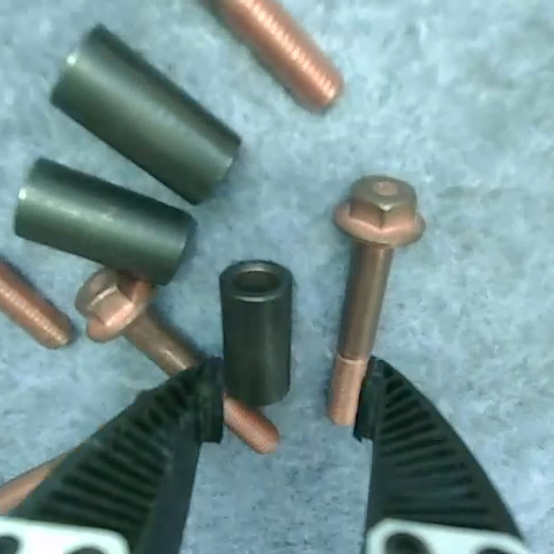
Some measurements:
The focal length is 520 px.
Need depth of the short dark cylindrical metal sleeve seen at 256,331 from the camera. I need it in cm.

About 12.3 cm.

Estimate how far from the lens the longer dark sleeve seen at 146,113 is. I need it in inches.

About 3.8 in.

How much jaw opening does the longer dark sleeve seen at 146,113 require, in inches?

About 0.7 in.

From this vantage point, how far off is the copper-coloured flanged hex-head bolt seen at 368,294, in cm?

About 12.6 cm.

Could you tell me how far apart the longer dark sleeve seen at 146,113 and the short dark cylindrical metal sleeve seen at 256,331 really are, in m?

About 0.054 m.

